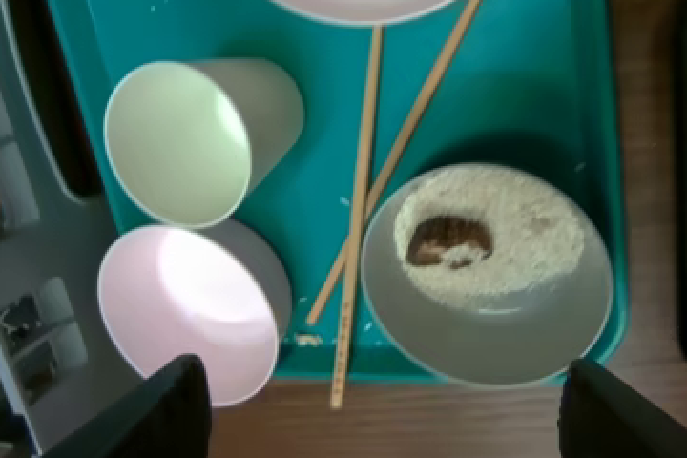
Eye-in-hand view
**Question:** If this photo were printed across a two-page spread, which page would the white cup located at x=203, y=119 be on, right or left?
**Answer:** Left.

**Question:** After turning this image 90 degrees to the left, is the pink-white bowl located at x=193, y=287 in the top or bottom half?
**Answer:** Bottom.

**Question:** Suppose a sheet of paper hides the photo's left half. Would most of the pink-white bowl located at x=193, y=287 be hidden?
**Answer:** Yes.

